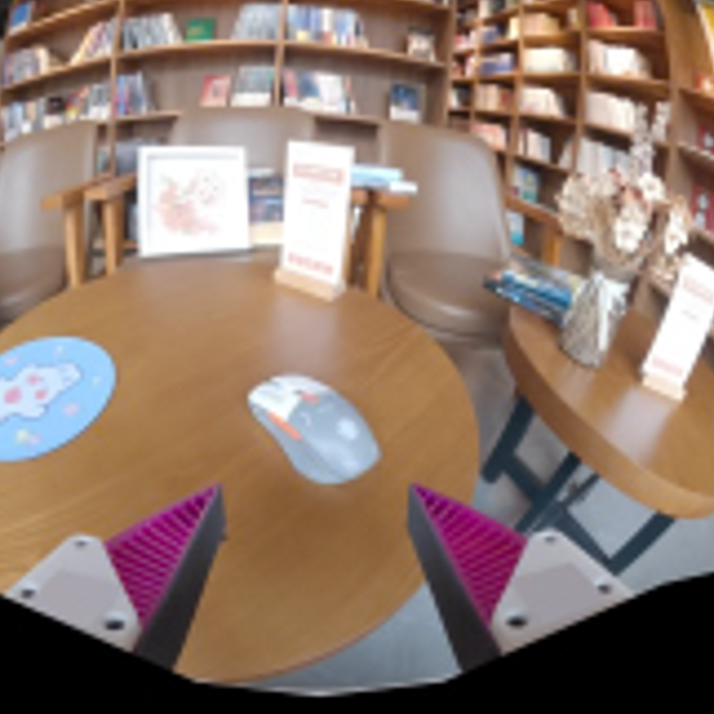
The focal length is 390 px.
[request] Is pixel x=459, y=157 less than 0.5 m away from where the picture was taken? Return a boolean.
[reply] False
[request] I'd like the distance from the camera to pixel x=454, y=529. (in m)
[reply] 0.115 m.
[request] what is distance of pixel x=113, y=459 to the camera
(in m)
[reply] 0.265 m.
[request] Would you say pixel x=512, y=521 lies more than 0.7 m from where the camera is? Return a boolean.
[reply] True
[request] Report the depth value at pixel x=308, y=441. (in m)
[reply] 0.293 m.
